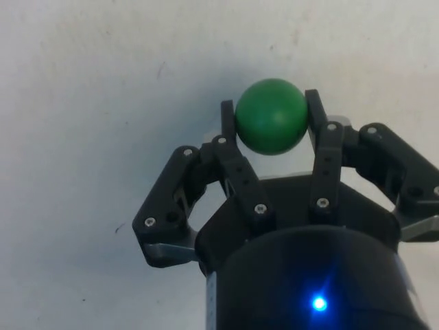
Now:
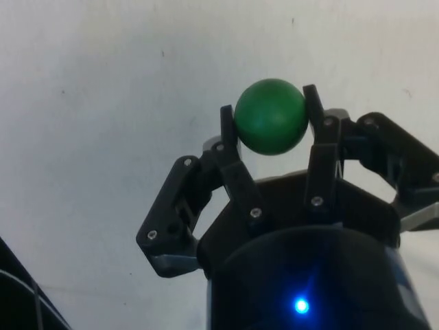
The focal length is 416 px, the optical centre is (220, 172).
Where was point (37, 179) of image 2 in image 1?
out of view
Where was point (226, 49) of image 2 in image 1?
out of view
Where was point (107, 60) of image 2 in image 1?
out of view
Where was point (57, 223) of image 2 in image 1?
out of view
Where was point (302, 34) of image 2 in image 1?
out of view
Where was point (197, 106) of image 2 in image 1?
[163, 46]
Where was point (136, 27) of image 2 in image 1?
out of view
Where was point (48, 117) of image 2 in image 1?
out of view
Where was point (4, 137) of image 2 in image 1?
out of view
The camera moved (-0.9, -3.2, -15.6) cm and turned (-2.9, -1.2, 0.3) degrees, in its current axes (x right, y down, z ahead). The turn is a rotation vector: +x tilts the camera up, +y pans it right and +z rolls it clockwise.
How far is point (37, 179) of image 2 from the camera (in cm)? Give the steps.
Same point in image 1: out of view, so can't triangulate
Estimated depth ≈ 51.7 cm
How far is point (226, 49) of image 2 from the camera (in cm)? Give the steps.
Same point in image 1: out of view, so can't triangulate
Estimated depth ≈ 40.4 cm
